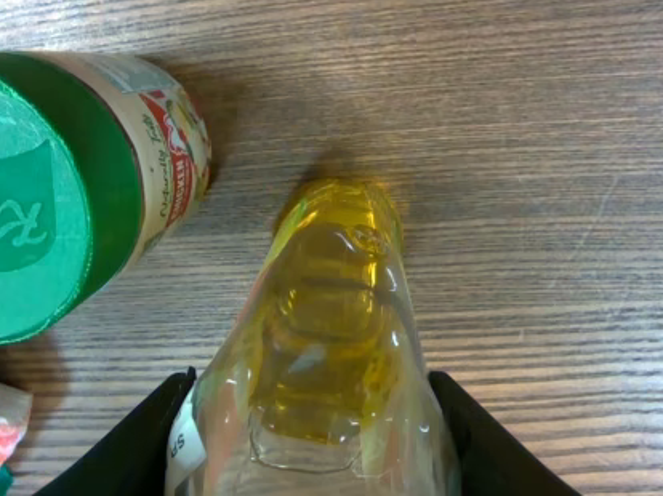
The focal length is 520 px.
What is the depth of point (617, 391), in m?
0.192
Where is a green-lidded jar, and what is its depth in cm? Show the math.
Location: (13, 165)
Endpoints: (13, 53), (13, 340)
Apparent size = 340 - 53 = 287 px
Actual size ≈ 6.4 cm
Distance = focal length * actual size / apparent size = 520 * 6.4 / 287 = 11.6 cm
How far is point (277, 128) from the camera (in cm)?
18.3
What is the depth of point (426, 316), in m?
0.194
